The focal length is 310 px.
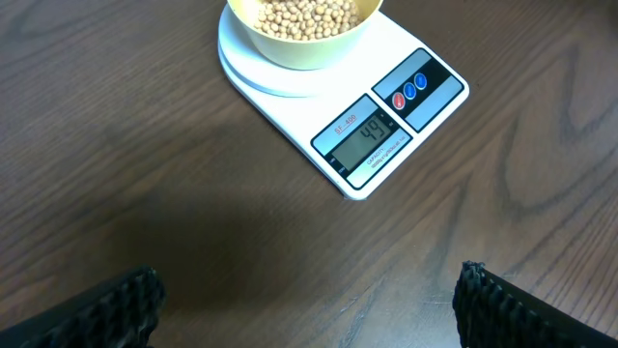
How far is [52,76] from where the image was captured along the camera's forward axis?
300mm

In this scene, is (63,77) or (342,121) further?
(63,77)

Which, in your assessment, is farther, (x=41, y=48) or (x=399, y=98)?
(x=41, y=48)

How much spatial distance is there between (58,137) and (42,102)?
0.148 feet

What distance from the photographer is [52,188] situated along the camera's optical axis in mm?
257

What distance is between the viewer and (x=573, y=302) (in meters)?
0.22

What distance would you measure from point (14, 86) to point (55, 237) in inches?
6.51

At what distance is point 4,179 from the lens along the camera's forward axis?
0.26m

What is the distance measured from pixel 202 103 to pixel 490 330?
0.27 m

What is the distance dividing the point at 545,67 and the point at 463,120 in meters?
0.11

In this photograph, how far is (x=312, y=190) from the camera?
255mm

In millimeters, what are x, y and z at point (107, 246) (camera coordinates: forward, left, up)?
(239, 157, -55)

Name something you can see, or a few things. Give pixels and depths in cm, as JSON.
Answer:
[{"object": "glossy white plastic scale", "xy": [289, 110], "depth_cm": 25.7}]

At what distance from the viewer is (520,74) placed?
0.975ft

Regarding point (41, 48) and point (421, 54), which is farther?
point (41, 48)

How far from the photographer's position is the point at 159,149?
27.0cm

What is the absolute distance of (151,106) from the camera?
0.29 m

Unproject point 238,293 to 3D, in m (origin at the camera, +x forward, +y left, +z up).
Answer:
(0.226, 0.052, -0.086)
